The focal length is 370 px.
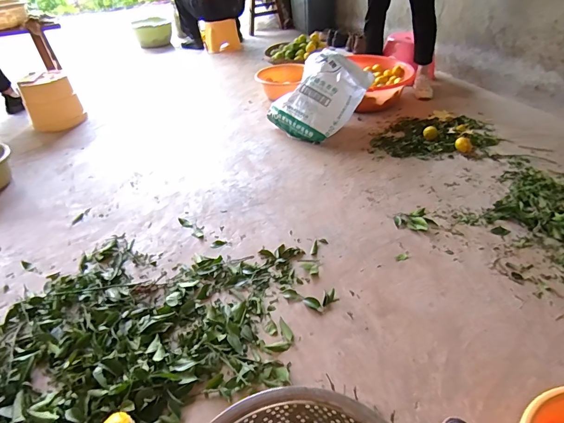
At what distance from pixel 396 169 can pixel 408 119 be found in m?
0.47

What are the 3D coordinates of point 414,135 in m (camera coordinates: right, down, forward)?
(0.588, -0.337, 1.638)

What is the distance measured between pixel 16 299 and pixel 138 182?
0.60 meters

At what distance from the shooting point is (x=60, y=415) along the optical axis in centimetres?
77.3

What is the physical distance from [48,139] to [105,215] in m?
0.85

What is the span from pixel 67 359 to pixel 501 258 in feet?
3.85

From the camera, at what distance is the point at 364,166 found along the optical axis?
1.49 meters

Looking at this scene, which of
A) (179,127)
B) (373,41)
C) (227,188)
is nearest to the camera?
(227,188)

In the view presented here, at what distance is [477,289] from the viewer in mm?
984

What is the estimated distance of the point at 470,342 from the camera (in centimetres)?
87.5

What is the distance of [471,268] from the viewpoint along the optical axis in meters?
1.04

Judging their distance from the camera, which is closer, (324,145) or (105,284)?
(105,284)

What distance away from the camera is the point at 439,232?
1.16 meters

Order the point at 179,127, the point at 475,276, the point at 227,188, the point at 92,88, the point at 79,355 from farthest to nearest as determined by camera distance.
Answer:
the point at 92,88, the point at 179,127, the point at 227,188, the point at 475,276, the point at 79,355

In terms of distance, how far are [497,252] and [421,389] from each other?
1.678ft

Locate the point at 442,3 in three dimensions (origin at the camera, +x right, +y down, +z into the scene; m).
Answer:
(0.917, -1.189, 2.104)

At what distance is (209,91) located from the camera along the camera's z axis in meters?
2.29

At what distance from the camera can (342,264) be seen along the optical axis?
1076 millimetres

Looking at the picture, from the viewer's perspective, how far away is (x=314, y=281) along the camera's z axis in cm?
103.7

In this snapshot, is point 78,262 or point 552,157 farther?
point 552,157

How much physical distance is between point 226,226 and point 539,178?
1.14 m

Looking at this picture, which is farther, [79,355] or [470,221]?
[470,221]

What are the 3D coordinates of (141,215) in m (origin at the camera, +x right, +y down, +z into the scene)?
(-0.503, 0.014, 1.322)
